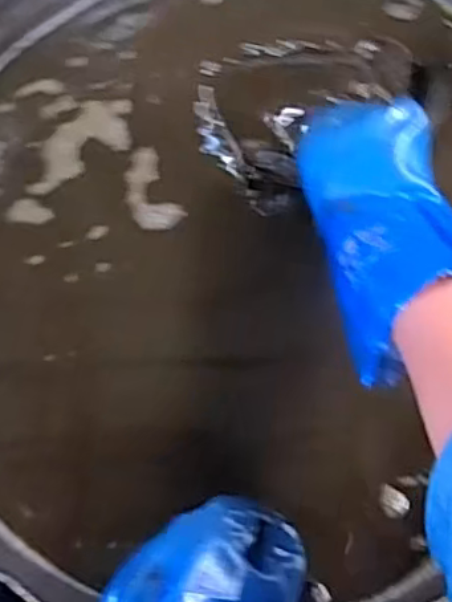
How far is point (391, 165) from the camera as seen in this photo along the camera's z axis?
1.538 feet

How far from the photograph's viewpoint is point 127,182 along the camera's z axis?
2.002 feet

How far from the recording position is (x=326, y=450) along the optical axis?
0.699 metres

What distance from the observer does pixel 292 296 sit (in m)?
0.686

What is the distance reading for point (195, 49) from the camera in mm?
642

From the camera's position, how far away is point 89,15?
0.657m

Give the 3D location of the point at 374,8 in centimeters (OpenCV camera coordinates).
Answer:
(13.1, -25.9, 64.0)

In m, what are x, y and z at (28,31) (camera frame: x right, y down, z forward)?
(-0.166, -0.231, 0.646)

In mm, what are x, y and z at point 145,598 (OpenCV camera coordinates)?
(-43, 162, 434)

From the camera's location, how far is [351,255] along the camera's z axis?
433 millimetres

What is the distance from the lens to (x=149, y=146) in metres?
0.619

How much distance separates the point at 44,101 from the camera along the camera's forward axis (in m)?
0.628
